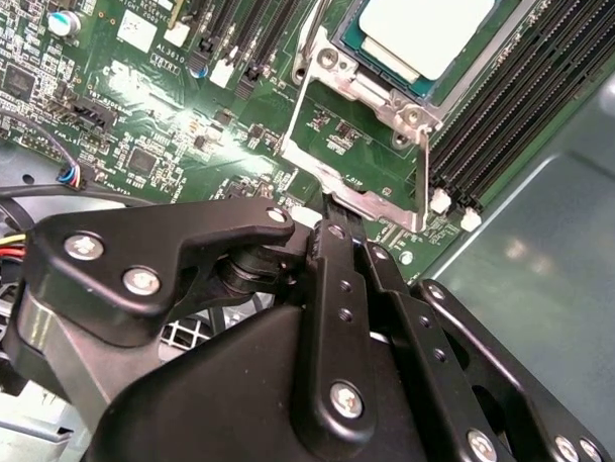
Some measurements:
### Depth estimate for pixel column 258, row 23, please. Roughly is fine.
Around 6 inches.

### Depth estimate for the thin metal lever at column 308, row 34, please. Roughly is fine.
Around 6 inches.

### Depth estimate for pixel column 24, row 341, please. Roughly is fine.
Around 3 inches.

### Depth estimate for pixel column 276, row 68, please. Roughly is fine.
Around 7 inches.

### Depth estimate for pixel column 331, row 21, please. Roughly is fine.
Around 6 inches.

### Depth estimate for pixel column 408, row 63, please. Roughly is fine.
Around 7 inches.

